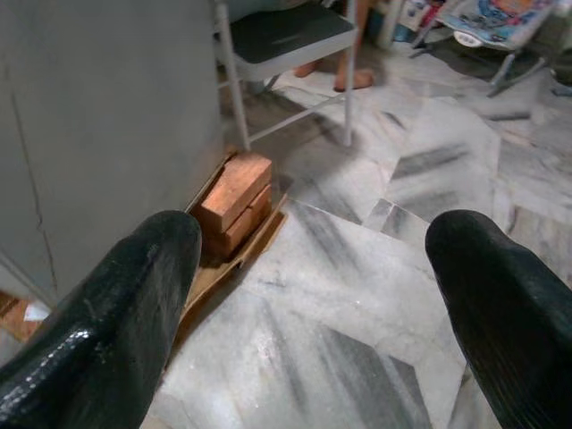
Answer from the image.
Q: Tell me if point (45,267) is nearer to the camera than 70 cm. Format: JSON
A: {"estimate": true}
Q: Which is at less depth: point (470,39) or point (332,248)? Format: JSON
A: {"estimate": "point (332,248)"}
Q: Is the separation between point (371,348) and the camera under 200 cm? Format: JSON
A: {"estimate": true}
